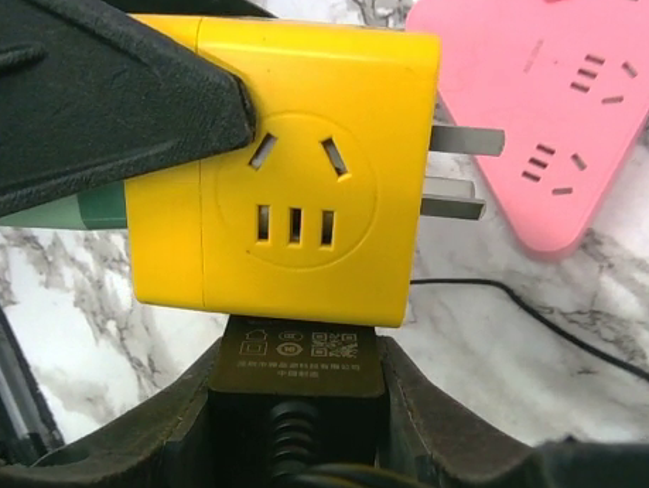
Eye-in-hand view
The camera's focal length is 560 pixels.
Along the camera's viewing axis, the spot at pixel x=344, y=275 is 4 in out.
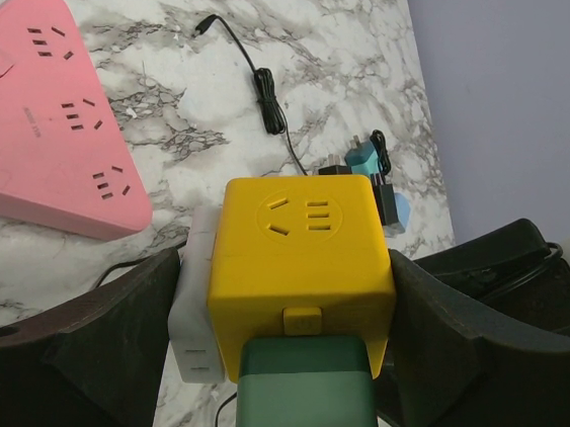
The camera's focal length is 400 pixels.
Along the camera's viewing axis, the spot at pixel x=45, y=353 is 3 in out.
